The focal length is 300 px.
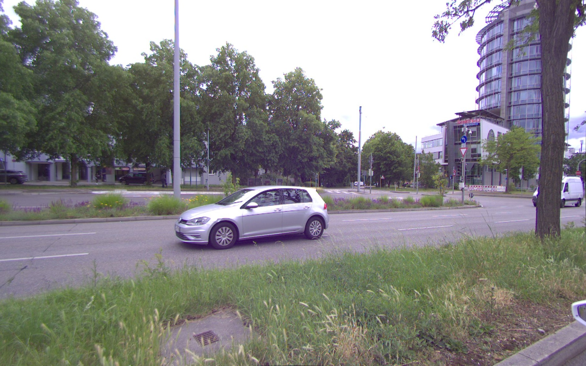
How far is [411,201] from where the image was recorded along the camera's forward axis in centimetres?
2058

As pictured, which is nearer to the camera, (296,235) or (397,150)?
(296,235)

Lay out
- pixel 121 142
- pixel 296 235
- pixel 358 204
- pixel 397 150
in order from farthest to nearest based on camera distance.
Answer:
pixel 397 150 > pixel 121 142 > pixel 358 204 > pixel 296 235

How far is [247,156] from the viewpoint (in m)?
32.6

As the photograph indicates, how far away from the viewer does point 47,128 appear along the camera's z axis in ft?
75.9

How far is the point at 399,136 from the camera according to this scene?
73.2 metres

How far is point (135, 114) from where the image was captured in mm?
30949

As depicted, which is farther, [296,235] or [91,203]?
[91,203]

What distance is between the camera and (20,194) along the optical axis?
1880cm

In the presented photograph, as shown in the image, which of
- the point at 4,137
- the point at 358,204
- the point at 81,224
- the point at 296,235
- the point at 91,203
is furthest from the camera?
the point at 4,137

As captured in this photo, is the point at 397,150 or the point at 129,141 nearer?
the point at 129,141

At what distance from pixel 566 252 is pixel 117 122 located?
32.8 meters

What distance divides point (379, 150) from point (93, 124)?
5013 centimetres

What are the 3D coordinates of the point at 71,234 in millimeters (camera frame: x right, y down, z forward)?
(-6113, 1296, 8215)

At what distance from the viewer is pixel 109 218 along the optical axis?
1160 cm

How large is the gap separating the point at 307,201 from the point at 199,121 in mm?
25095

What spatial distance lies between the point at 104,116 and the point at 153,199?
63.8ft

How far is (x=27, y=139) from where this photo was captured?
24.8 m

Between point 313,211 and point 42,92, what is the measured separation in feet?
86.1

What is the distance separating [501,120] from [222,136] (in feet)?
254

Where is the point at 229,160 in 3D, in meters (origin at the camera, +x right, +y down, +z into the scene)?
(-7.31, -2.66, 33.47)

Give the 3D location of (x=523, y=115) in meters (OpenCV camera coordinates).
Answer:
(57.11, -16.86, 75.12)

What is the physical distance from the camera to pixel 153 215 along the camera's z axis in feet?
40.5
